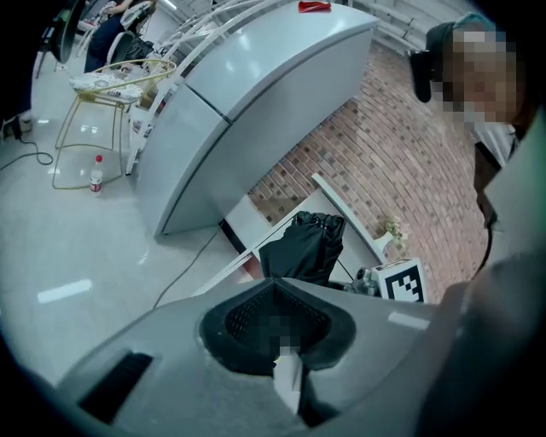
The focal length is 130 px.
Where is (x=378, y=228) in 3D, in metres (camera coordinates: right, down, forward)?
(0.708, 0.089, 0.720)

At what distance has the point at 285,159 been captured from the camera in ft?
2.93

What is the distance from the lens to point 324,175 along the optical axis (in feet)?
2.68

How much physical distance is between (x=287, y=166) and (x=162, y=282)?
1.01 m

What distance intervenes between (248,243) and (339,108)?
4.078 feet

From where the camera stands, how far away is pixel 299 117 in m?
0.55

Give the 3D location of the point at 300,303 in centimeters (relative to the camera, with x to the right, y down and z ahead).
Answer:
(1.8, 5.6, 7.2)

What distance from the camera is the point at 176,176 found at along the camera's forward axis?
403mm

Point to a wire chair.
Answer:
(103, 89)

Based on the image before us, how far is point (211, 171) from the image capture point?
0.50 metres

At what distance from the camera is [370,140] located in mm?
687

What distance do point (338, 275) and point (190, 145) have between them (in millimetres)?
609

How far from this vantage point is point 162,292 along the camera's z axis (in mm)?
422

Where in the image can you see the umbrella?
[302,247]

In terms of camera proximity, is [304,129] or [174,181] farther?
[304,129]

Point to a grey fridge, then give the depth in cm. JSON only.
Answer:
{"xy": [246, 103], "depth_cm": 32.3}

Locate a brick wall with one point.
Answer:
[401,162]

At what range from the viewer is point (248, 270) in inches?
18.91

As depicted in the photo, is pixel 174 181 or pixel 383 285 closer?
pixel 383 285

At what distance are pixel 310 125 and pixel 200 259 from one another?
1.08m
